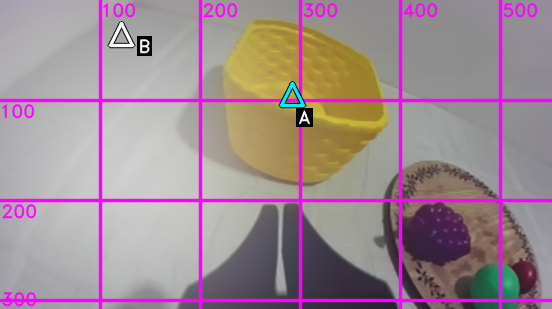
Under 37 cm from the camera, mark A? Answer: No
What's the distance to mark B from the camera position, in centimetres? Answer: 54.0 cm
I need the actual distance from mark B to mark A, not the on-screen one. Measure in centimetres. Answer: 36.1 cm
